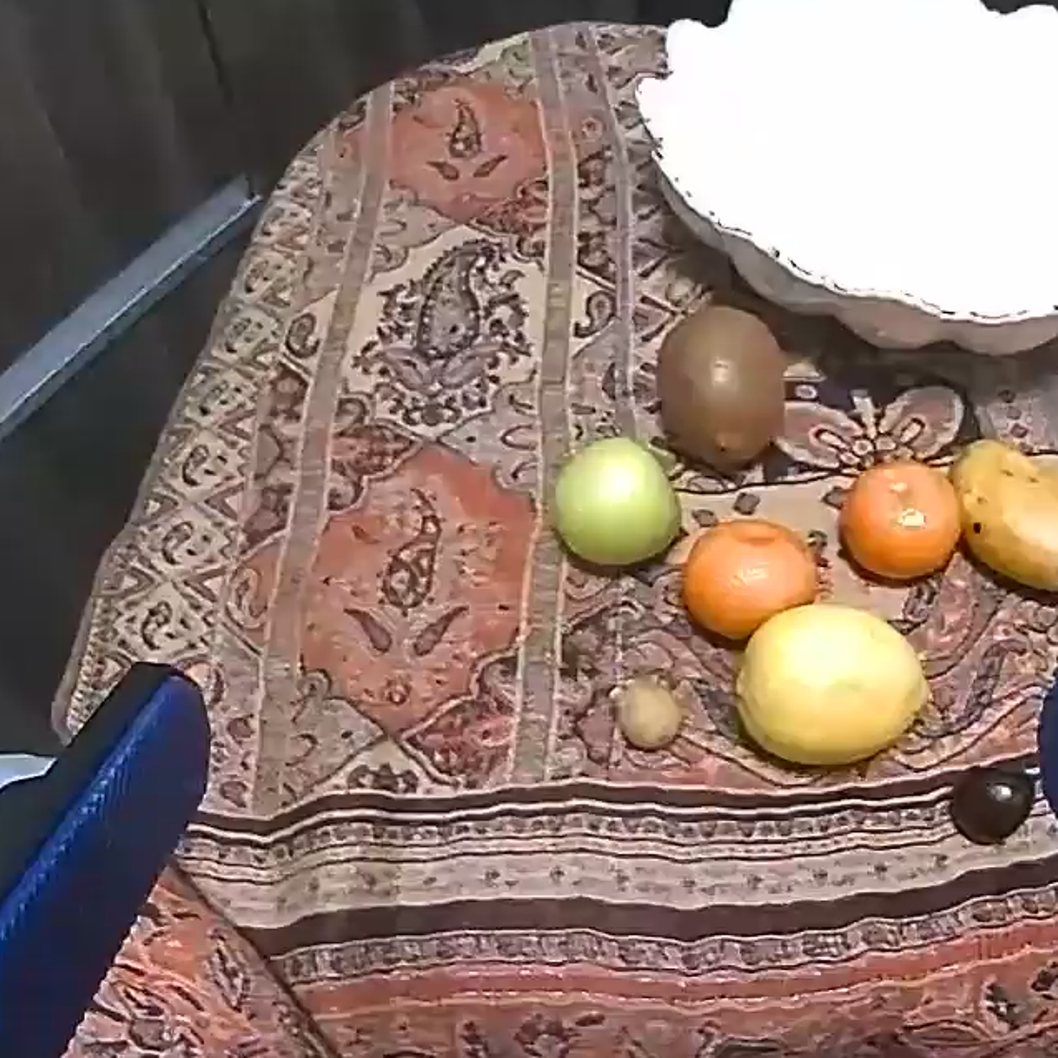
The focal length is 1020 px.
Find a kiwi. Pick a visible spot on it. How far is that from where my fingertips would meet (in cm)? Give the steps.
Where the fingertips would meet: pixel (620, 647), depth ~ 13.1 cm
Kiwi: pixel (722, 359), depth ~ 39.8 cm
Forward = object depth - fingertip depth = 39.8 - 13.1 = 26.7 cm
Right of the fingertips ~ 3.9 cm
Down from the fingertips ~ -4.3 cm
Distance = sqrt(forward**2 + right**2 + down**2) = sqrt(26.7**2 + 3.9**2 + (-4.3)**2) = 27.3 cm
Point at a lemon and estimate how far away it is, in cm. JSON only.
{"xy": [833, 680], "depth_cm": 30.8}
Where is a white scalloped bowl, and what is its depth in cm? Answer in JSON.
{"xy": [1053, 218], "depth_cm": 50.7}
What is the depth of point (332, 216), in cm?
53.7
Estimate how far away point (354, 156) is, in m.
0.572
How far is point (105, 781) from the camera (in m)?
0.082
